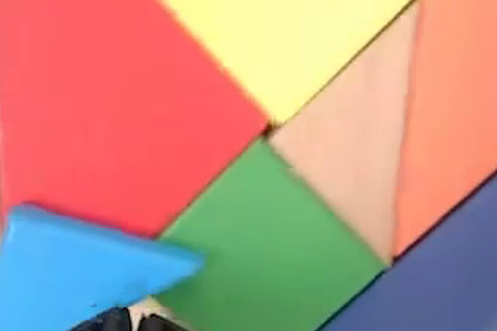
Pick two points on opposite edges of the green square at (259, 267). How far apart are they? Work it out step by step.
Actual span ≈ 3.6 cm
Endpoints: (194, 201), (317, 327)
Span in the image = √((317 − 194)² + (327 − 201)²) = 176 px
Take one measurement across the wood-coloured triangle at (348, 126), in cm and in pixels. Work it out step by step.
Actual span ≈ 2.2 cm
Endpoints: (289, 120), (402, 132)
Span in the image = √((402 − 289)² + (132 − 120)²) = 114 px
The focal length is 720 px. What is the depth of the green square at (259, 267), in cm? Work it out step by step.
Distance = focal length × actual span ÷ span in the image = 720 × 3.6 ÷ 176 = 14.7 cm
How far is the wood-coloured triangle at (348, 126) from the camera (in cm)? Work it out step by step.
Distance = focal length × actual span ÷ span in the image = 720 × 2.2 ÷ 114 = 13.9 cm
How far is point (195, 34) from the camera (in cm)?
12.8
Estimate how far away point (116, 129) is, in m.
0.132
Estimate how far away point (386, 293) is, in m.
0.145
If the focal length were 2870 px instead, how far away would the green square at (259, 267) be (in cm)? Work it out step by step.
Distance = focal length × actual span ÷ span in the image = 2870 × 3.6 ÷ 176 = 58.7 cm
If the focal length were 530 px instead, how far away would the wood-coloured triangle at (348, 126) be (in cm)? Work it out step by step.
Distance = focal length × actual span ÷ span in the image = 530 × 2.2 ÷ 114 = 10.2 cm
